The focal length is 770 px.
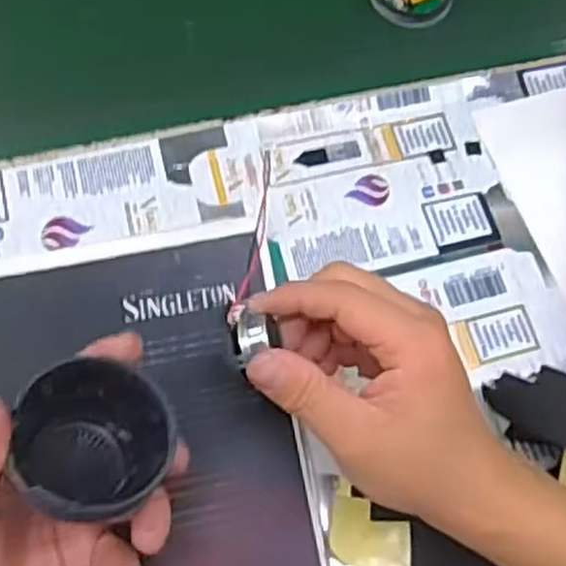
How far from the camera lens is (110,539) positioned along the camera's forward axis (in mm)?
346

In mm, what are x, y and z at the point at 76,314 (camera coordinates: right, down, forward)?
(-110, 14, 430)

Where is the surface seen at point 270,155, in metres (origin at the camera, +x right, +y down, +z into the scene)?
(-0.007, -0.078, 0.463)

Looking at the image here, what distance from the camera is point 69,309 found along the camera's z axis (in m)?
0.431

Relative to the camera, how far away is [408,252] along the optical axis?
1.484 feet

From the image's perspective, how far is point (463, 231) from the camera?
0.458 meters

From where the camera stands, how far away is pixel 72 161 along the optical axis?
1.491ft

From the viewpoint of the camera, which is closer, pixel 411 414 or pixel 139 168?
pixel 411 414

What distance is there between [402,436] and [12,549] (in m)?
0.160

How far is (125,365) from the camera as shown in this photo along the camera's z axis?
32.7 cm

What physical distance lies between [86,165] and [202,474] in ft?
0.611

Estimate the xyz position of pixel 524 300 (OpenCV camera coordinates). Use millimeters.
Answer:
(141, 9, 447)

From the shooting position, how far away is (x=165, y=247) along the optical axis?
445 millimetres

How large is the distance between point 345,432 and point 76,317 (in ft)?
0.575

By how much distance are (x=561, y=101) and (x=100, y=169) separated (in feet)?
0.984

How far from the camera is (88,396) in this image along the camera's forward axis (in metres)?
0.329

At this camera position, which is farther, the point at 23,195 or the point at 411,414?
the point at 23,195

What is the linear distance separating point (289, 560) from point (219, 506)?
0.139 feet

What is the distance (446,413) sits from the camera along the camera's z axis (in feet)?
1.076

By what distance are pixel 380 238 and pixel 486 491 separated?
0.542ft
